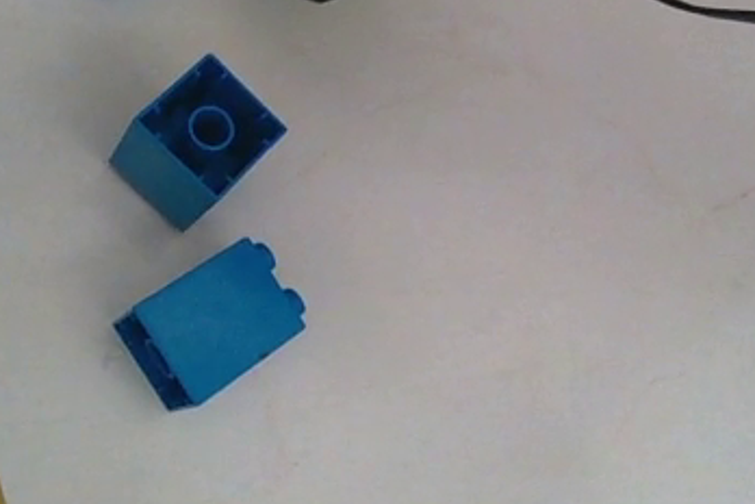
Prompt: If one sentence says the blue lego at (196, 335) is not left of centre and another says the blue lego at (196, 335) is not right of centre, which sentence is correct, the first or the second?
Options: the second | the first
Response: the second

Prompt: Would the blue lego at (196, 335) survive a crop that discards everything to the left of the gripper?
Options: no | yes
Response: no

